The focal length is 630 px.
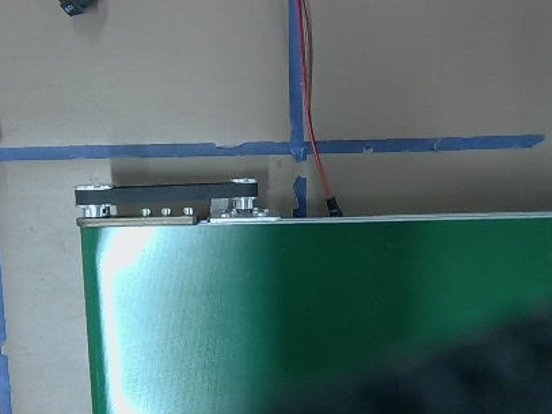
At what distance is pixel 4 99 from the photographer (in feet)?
1.55

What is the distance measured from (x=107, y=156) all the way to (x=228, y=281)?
14.5cm

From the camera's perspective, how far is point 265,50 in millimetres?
474

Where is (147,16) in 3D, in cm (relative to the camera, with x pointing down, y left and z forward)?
(-14.0, 9.5, 46.9)

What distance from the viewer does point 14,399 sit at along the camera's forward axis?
1.622ft

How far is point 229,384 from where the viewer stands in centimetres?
42.1

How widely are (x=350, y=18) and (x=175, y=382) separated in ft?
0.95

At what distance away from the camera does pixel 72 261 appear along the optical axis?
48.5cm

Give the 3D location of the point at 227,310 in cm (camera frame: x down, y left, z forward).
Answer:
(6.9, 3.3, 41.7)

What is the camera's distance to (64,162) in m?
0.48

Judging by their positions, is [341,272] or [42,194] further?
[42,194]

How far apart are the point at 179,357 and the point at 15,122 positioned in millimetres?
220

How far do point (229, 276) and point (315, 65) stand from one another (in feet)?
0.57

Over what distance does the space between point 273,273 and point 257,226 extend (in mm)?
33

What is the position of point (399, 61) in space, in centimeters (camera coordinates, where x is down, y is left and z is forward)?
(-10.7, -9.1, 48.0)

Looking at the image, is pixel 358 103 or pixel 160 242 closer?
pixel 160 242

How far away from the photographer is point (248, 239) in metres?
0.41

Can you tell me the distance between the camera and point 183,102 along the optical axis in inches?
18.73

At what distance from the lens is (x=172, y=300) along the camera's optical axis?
415mm

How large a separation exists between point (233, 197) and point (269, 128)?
7.0cm

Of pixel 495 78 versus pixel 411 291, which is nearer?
pixel 411 291
